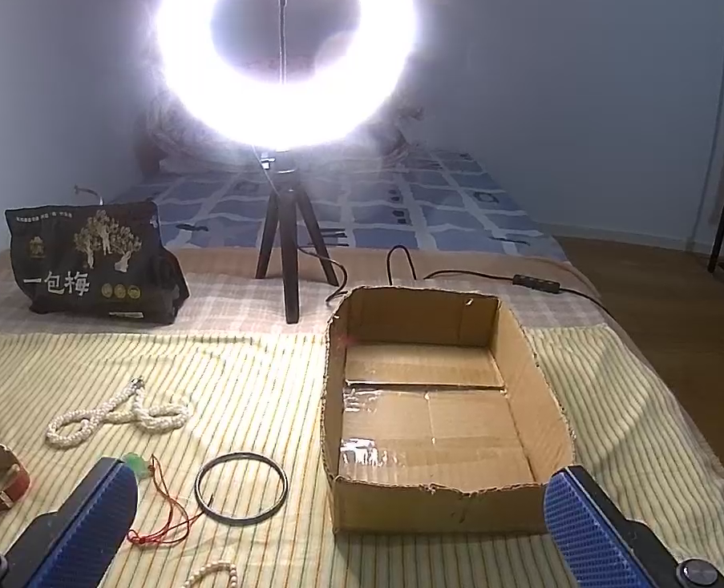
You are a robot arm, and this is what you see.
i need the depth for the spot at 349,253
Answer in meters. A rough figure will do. It's 0.76 meters away.
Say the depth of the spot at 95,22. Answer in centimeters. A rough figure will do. Its depth is about 92 centimeters.
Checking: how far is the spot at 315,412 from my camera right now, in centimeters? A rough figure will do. 43 centimeters.
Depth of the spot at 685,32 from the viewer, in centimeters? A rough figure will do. 150 centimeters from the camera.
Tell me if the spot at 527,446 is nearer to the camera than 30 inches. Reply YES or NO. YES.
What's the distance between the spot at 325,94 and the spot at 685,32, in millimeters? 1911 millimeters
